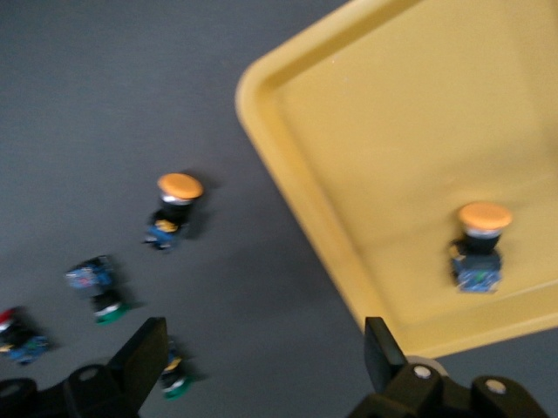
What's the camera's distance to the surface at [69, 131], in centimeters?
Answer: 35.1
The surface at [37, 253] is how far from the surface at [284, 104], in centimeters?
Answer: 37.2
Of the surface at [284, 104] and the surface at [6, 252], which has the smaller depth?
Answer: surface at [284, 104]
